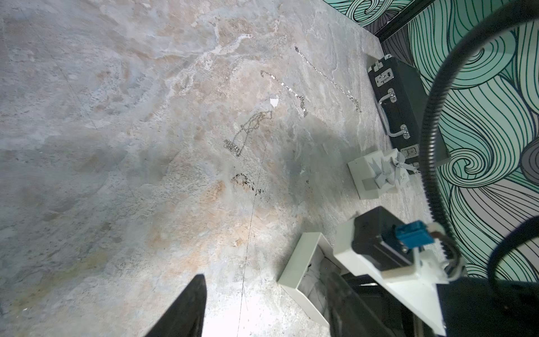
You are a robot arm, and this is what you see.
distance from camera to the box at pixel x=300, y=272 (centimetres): 22.1
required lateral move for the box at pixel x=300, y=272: right
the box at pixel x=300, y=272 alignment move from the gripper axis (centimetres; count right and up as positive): (4.0, -11.0)
